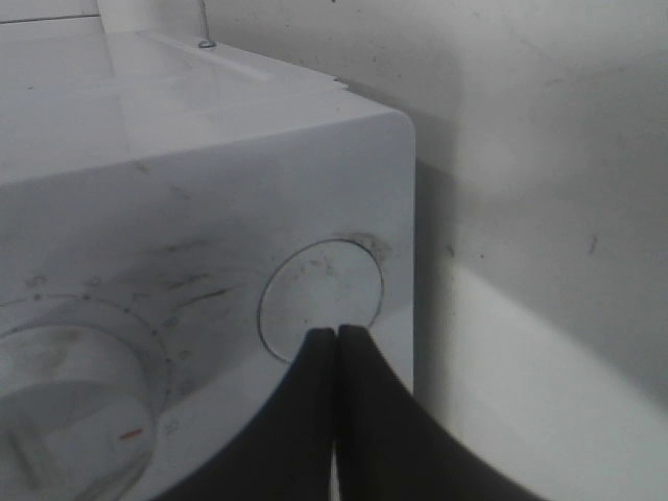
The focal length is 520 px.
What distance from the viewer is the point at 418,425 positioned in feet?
0.255

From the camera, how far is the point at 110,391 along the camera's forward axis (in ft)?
0.317

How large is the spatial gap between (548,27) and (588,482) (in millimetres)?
108

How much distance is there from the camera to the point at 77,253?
3.98 inches

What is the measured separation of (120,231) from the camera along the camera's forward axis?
103mm

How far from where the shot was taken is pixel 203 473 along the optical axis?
0.213ft

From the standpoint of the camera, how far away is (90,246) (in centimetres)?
10.2

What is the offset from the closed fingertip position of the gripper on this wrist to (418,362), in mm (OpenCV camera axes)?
(31, 17, 71)

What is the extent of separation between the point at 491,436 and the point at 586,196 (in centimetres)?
8.8

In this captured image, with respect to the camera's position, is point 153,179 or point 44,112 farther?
point 44,112

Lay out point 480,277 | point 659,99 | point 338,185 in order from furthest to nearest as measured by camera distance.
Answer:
point 480,277 → point 338,185 → point 659,99

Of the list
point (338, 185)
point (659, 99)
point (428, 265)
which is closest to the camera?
point (659, 99)

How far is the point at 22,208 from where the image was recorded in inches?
3.71

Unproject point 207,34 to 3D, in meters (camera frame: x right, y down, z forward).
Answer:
(-0.081, -0.124, 0.334)

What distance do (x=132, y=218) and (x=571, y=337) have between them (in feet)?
0.333

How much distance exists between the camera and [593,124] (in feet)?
0.345

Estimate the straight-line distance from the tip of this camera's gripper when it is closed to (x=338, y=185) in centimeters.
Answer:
4.2

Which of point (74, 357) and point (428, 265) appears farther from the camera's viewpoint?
point (428, 265)

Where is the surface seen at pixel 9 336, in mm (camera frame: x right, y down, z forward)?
(-61, 20, 99)

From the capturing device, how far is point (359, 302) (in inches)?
5.48

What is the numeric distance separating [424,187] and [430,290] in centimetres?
3.6

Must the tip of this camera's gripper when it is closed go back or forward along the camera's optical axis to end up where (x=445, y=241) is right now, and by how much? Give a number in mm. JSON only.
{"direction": "forward", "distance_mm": 39}

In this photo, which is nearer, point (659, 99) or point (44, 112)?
point (659, 99)

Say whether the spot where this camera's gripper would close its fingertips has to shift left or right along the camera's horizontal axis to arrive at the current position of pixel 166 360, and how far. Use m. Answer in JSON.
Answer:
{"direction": "left", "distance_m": 0.038}

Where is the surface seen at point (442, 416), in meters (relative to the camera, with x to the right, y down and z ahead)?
(0.038, 0.066, 0.184)

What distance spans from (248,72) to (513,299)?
0.117 m

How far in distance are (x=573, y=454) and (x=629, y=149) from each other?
79 millimetres
